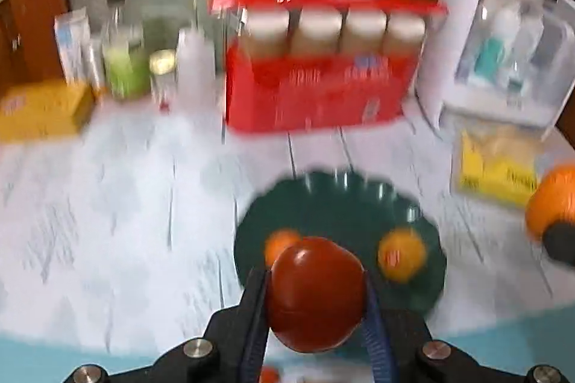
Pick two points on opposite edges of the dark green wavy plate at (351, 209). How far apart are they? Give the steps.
Actual size ~ 23.9 cm
Edge pixels: (242, 219), (443, 251)
Apparent size = sqrt((443 - 242)**2 + (251 - 219)**2) = 204 px
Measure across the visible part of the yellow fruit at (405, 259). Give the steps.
Actual size ~ 5.4 cm
Edge pixels: (383, 237), (418, 272)
Apparent size = sqrt((418 - 383)**2 + (272 - 237)**2) = 49 px
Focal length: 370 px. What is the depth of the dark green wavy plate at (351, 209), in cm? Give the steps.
Distance from the camera = focal length * actual size / apparent size = 370 * 23.9 / 204 = 43.3 cm
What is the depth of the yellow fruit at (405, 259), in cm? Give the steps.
Distance from the camera = focal length * actual size / apparent size = 370 * 5.4 / 49 = 40.8 cm
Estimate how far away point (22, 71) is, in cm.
58.8
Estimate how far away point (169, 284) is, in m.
0.373
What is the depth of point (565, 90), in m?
0.517
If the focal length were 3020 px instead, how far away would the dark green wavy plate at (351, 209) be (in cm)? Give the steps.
Distance from the camera = focal length * actual size / apparent size = 3020 * 23.9 / 204 = 353.8 cm
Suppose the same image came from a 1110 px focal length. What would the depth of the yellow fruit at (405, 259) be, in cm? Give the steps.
Distance from the camera = focal length * actual size / apparent size = 1110 * 5.4 / 49 = 122.3 cm
